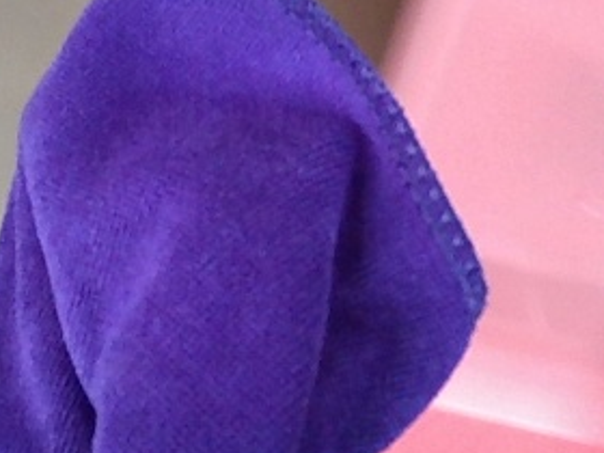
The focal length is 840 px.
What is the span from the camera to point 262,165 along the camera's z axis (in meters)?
0.14

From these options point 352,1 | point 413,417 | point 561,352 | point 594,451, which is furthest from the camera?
point 594,451

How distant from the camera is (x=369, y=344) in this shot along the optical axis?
0.15m

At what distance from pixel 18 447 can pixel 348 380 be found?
0.06 metres

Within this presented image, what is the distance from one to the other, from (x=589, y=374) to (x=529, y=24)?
7.99 inches

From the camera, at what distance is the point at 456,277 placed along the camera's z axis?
0.15 metres

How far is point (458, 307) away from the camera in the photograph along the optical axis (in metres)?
0.16

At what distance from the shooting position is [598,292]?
0.42 metres

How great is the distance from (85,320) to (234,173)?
3.4 centimetres

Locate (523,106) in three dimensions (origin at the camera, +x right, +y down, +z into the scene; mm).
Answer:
(95, -52, 364)

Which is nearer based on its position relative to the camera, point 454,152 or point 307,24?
point 307,24

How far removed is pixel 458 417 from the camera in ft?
1.54

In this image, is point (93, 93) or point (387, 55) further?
point (387, 55)

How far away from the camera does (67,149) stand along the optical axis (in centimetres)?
14.0

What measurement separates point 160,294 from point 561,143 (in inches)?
11.10

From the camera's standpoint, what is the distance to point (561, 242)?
403 mm

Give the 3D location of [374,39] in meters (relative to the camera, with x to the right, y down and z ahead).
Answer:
(0.030, -0.079, 0.353)

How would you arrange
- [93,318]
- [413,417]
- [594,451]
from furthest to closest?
1. [594,451]
2. [413,417]
3. [93,318]

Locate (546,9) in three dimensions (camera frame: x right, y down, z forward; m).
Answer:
(0.099, -0.088, 0.340)

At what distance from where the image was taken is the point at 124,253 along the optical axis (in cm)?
13.5

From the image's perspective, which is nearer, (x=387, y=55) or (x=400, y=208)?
(x=400, y=208)

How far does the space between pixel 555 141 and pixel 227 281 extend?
10.74 inches
